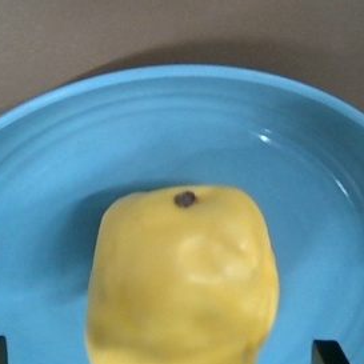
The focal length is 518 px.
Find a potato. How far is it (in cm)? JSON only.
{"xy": [183, 302], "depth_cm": 14.1}
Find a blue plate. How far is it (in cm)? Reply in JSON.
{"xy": [355, 228], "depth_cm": 19.4}
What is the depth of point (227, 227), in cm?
14.5
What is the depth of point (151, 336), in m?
0.145
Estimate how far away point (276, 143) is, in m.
0.177
